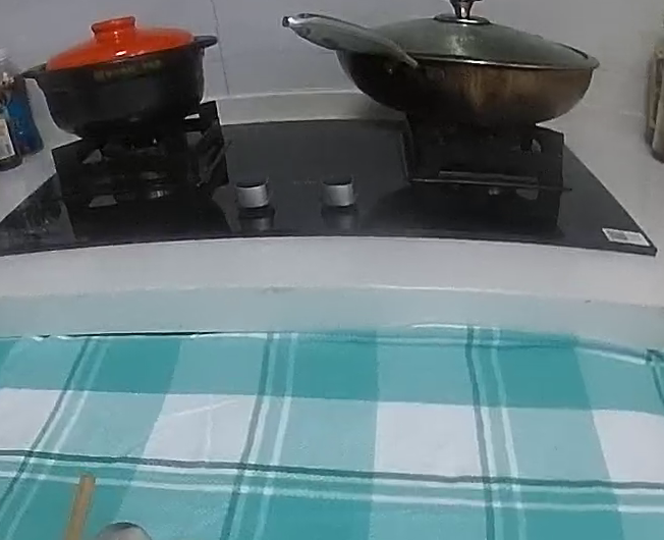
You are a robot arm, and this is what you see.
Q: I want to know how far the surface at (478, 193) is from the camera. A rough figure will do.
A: The surface at (478, 193) appears at a camera distance of 0.68 m.
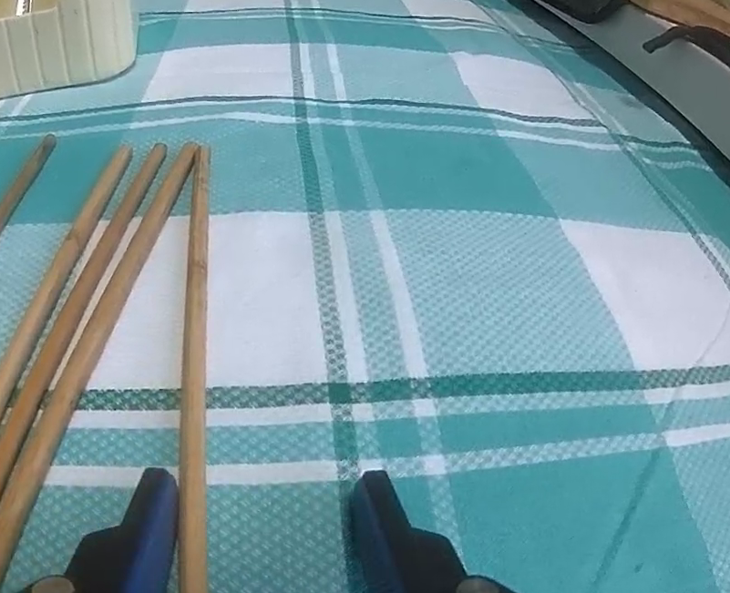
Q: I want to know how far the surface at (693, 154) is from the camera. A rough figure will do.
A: The surface at (693, 154) appears at a camera distance of 0.30 m.
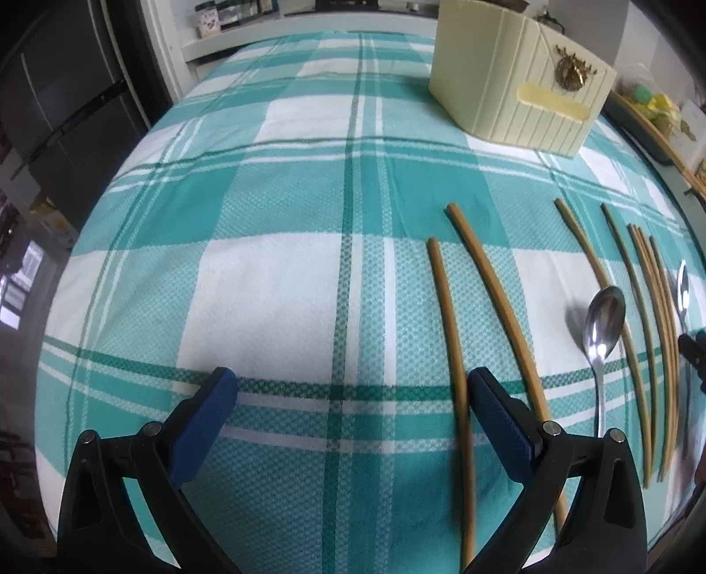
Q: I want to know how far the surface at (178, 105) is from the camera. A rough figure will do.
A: The surface at (178, 105) appears at a camera distance of 0.25 m.
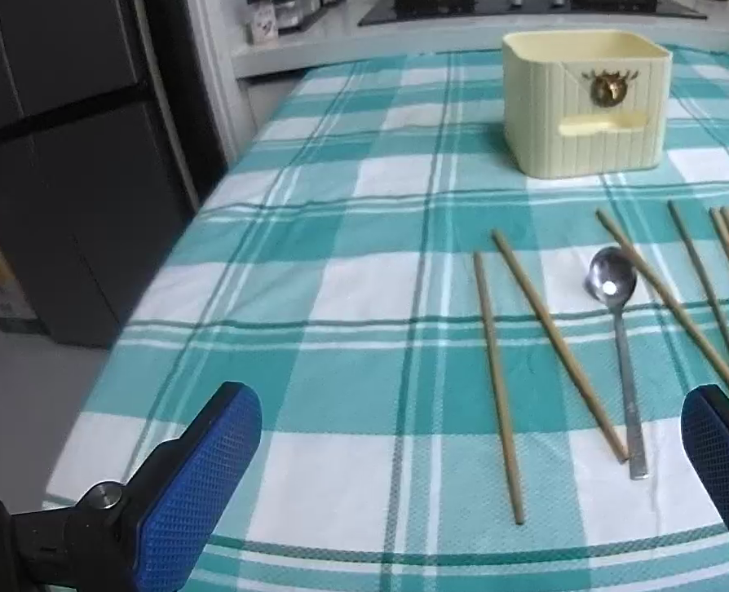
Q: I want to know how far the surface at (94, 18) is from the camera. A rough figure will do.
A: The surface at (94, 18) appears at a camera distance of 0.80 m.
